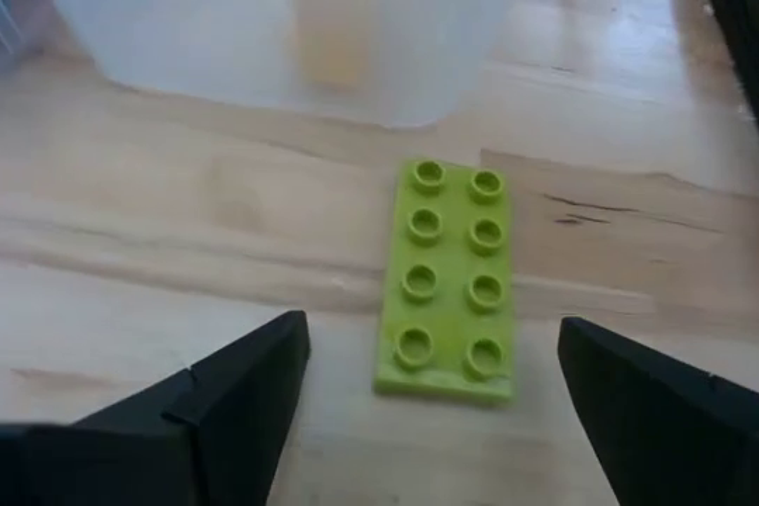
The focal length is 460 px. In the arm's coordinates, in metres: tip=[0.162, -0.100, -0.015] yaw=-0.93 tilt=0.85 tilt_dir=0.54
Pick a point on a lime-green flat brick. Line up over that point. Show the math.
Lime-green flat brick: pixel (450, 281)
Spot straight below the gripper: (435, 331)
Error right in the picture: about 0.005 m
Error up in the picture: about 0.014 m
Picture right, in the arm's axes = (cos(yaw), sin(yaw)) = (cos(-0.93), sin(-0.93)) = (0.598, -0.802)
Picture up, in the arm's axes = (-sin(yaw), cos(yaw)) = (0.802, 0.598)
Move = error right * picture right + error up * picture up = 0.005 * (0.598, -0.802) + 0.014 * (0.802, 0.598) = (0.014, 0.004) m
Target = tip + move = (0.162, -0.100) + (0.014, 0.004) = (0.176, -0.096) m
Length of the move = sqrt(0.014^2 + 0.004^2) = 0.015 m
Lined up to begin with (within 0.02 m)? 0.015 < 0.02, so yes
